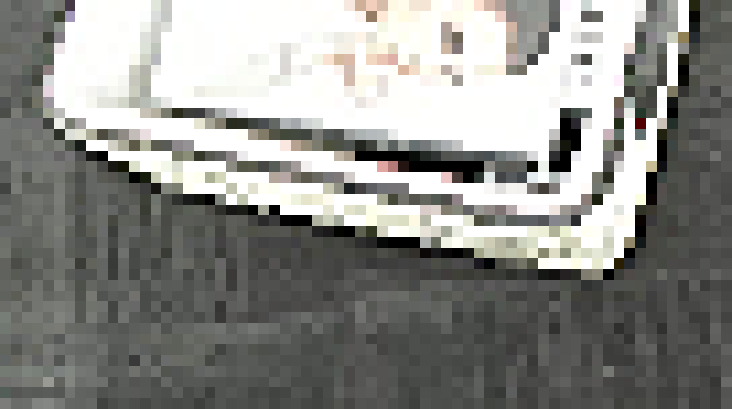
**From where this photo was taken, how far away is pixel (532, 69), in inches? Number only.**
22.0

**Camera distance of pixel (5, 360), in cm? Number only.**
80.2

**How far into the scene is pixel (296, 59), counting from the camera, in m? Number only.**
0.616

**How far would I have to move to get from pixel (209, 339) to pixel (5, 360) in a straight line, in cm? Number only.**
20.3

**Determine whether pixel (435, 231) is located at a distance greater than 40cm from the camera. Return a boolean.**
True

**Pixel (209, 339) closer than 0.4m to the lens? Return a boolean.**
False

